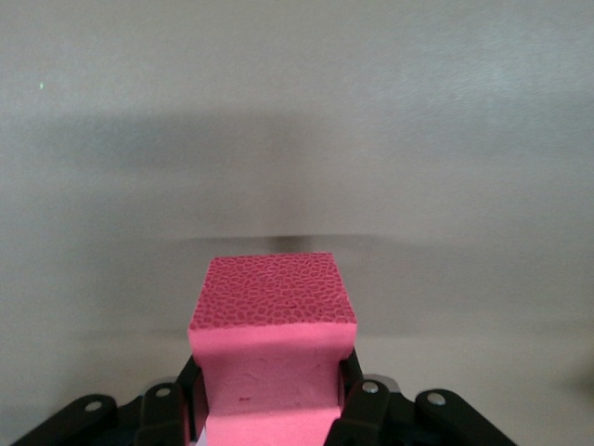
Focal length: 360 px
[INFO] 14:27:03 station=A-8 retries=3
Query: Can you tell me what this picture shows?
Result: A black gripper is holding a pink foam-like block in front of a plain, slightly shiny grey surface with soft shadows.
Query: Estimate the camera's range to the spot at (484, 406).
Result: 250 mm
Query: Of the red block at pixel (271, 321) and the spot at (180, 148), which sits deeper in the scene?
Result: the spot at (180, 148)
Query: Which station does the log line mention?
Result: The log line mentions station A-8.
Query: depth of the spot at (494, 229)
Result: 213 mm
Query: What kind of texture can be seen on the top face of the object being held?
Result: It has a bumpy, pebbled texture that looks a bit like reptile skin.
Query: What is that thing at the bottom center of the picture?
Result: It's a pink block that looks like foam, held between the black fingers of a gripper.
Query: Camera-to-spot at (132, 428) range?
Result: 103 mm
